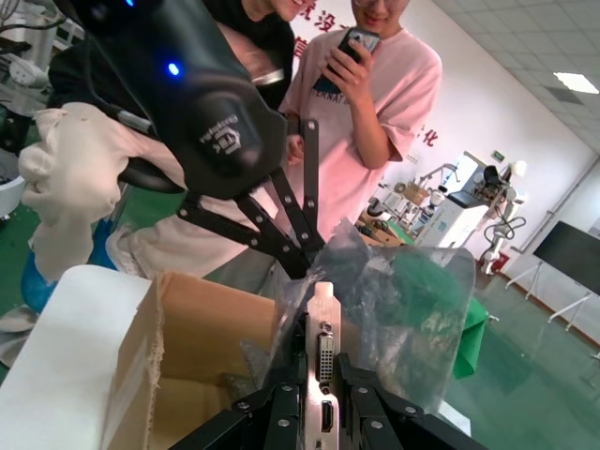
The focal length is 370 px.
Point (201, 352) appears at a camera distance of 1.7 ft.
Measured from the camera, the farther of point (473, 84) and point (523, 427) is point (473, 84).
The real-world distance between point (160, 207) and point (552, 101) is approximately 22.3 ft.
